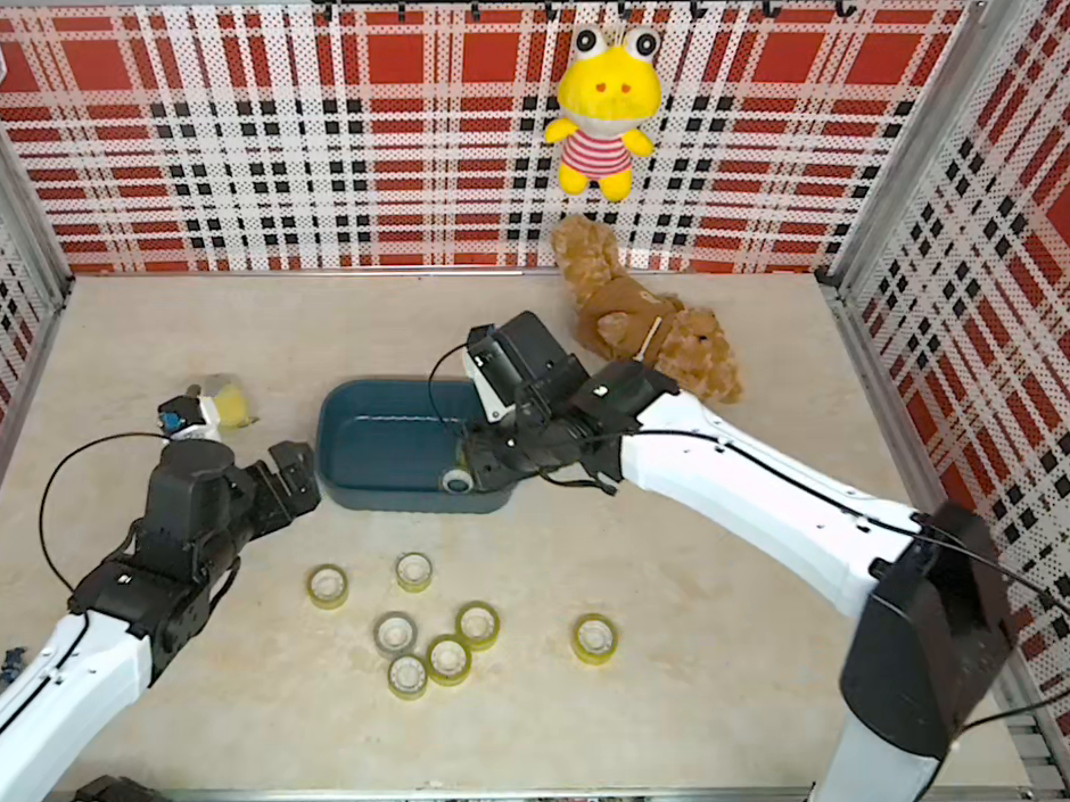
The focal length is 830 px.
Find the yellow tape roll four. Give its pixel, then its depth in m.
(477, 622), 0.904 m
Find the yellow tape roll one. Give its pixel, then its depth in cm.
(327, 586), 92.4 cm
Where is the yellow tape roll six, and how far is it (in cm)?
(450, 661), 87.7 cm
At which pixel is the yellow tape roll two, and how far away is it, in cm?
(413, 571), 93.9 cm
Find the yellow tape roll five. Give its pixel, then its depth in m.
(408, 676), 0.869 m
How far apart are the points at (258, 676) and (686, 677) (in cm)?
44.8
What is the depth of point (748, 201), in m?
1.195
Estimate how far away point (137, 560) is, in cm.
63.9
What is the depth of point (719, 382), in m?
1.018
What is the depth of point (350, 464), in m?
1.033
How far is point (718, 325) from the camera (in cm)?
104.6
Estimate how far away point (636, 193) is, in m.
1.200
